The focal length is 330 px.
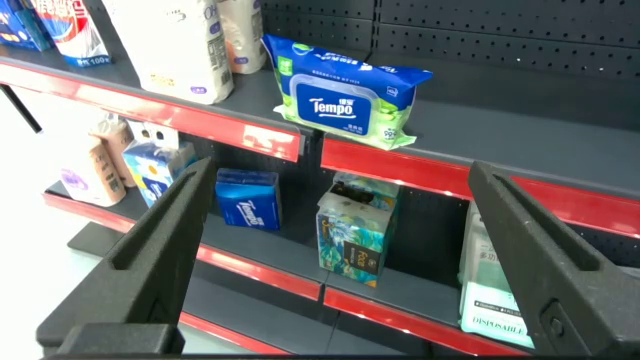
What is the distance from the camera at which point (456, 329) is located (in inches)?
23.60

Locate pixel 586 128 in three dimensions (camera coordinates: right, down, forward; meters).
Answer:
(0.350, -0.074, 0.423)

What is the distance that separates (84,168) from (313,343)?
2.181 ft

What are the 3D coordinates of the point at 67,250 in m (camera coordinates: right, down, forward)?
(-0.890, 0.232, 1.151)

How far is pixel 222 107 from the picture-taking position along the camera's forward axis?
443 mm

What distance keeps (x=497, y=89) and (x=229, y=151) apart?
0.640 meters

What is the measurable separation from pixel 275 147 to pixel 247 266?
34.0 cm

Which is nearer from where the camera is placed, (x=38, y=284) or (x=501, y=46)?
(x=501, y=46)

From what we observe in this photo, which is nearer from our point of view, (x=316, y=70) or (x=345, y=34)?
(x=316, y=70)

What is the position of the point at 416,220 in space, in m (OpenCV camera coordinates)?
(0.234, 0.085, 0.782)

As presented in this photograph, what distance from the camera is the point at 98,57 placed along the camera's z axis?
0.540 m

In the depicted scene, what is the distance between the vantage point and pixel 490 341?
0.580m

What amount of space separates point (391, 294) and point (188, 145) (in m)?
0.522

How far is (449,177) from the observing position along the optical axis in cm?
38.1

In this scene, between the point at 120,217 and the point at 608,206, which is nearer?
the point at 608,206

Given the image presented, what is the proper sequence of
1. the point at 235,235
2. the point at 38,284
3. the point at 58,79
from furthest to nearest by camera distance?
the point at 38,284 > the point at 235,235 > the point at 58,79

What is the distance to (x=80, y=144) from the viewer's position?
0.697m

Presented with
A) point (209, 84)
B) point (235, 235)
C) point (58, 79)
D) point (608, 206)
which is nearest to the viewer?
point (608, 206)

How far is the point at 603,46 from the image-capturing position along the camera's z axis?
1.598 ft

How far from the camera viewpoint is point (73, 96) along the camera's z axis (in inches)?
21.21

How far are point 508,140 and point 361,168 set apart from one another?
0.185m

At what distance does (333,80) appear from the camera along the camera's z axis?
0.354 m

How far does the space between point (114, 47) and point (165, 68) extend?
25.0cm
